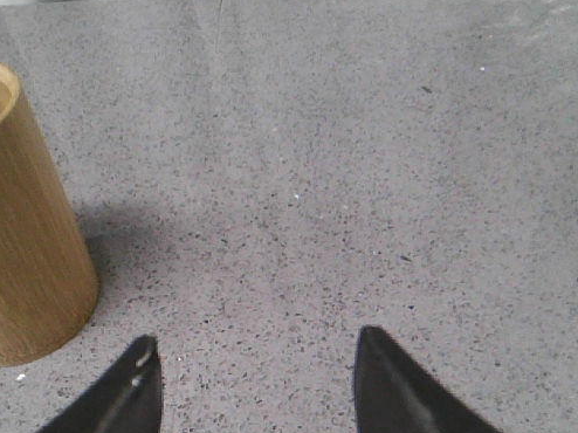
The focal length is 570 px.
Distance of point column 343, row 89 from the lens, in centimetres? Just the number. 45.0
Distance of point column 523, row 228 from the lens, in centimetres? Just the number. 34.3
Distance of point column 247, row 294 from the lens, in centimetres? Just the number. 31.3
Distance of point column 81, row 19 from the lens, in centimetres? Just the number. 54.4
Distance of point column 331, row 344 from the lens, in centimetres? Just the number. 29.0
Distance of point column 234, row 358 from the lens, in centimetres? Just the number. 28.5
